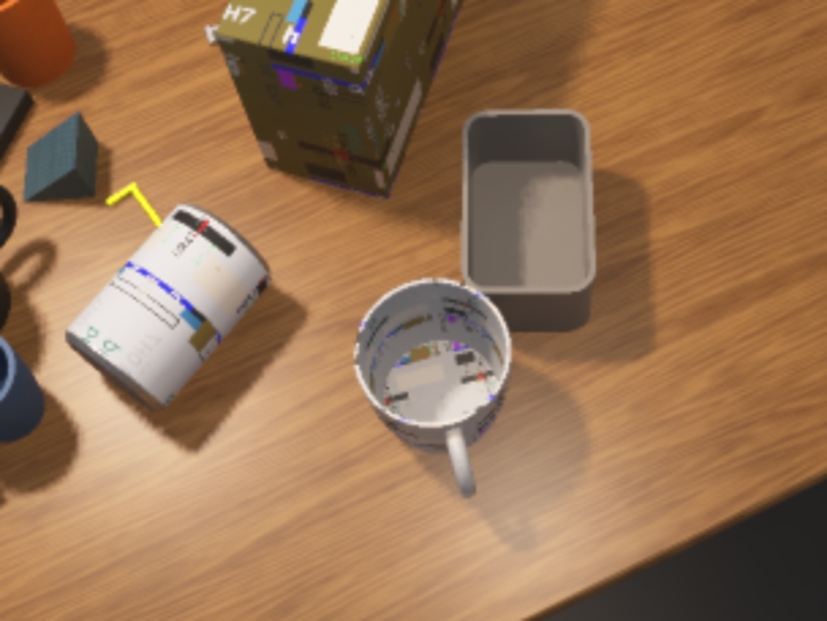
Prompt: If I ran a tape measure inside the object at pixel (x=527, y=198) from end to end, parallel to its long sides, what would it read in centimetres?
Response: 11.7 cm

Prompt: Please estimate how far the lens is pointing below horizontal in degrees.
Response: 67 degrees

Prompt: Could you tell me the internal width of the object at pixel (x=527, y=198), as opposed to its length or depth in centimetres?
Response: 7.2 cm

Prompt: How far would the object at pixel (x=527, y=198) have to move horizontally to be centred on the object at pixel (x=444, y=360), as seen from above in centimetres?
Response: 11.7 cm

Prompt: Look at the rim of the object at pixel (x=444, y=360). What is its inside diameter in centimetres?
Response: 8.4 cm

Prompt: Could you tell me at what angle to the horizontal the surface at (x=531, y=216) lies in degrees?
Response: 0 degrees

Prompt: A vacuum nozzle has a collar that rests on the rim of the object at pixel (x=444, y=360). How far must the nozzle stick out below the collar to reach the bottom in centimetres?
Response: 7.8 cm

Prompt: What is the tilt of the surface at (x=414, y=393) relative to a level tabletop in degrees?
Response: 0 degrees

